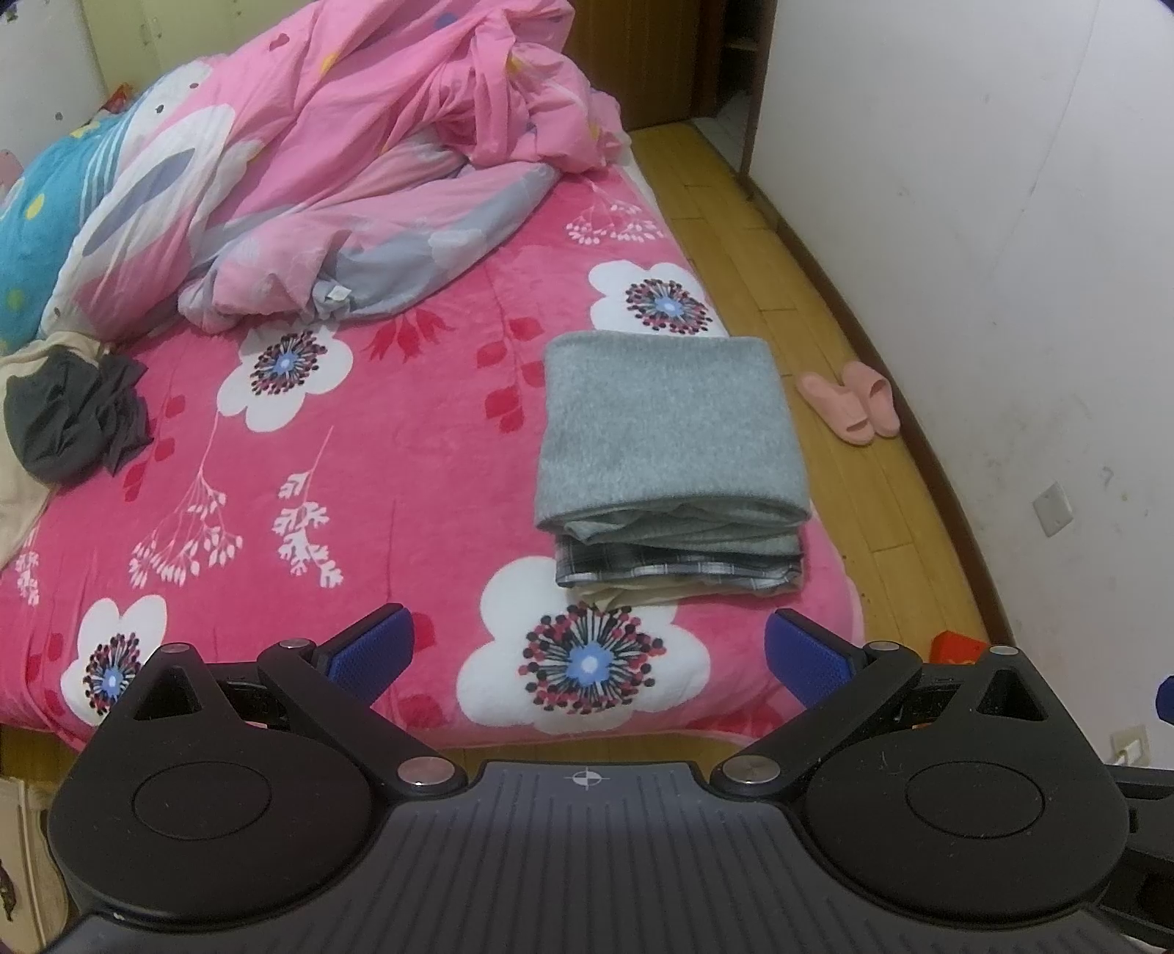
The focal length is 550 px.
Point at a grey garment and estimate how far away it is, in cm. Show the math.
Pixel: (670, 442)
Edges: (543, 437), (799, 449)
Apparent span = √((799 - 543)² + (449 - 437)²) = 256 px
Real span ≈ 22.9 cm
Distance = focal length × real span / apparent span = 550 × 22.9 / 256 = 49.2 cm
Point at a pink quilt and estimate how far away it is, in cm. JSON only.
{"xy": [320, 475], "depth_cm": 62.2}
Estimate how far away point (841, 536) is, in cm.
110.4
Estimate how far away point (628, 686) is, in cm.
50.3
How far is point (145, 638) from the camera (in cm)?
49.4
